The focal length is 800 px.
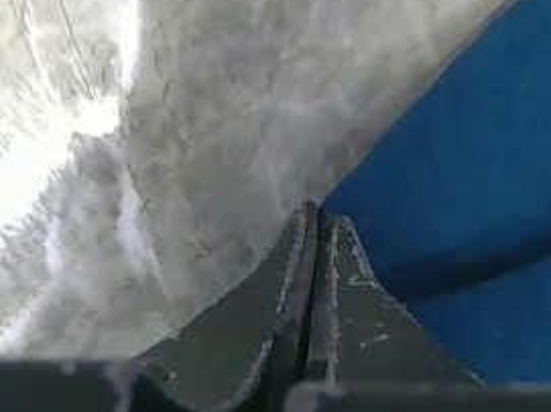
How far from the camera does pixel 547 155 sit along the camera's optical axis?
170mm

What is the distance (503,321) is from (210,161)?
7.1 centimetres

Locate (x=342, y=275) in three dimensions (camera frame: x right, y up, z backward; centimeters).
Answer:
(0.9, -0.9, -10.9)

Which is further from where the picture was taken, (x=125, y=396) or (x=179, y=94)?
(x=179, y=94)

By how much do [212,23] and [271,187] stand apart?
0.04 meters

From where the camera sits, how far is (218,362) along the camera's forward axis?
0.269ft

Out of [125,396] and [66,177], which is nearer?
[125,396]

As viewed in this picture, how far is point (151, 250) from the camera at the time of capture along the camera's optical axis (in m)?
0.17

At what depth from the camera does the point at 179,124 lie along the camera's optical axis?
164 millimetres

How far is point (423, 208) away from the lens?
0.17 m

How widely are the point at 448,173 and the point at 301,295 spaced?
7.5 centimetres

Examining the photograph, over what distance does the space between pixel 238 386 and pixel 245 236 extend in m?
0.10

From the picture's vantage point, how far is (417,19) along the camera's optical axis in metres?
0.17

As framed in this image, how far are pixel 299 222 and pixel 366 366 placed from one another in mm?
59

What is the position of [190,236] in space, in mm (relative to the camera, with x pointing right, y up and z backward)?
(-17, -6, -169)

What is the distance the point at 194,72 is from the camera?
0.16 metres

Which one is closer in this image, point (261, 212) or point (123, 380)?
point (123, 380)

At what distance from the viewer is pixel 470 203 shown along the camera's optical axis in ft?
0.56

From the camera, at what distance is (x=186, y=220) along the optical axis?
6.62 inches

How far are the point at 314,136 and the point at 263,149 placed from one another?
0.036ft

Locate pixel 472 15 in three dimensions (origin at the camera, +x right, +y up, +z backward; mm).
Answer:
(43, 41, -166)
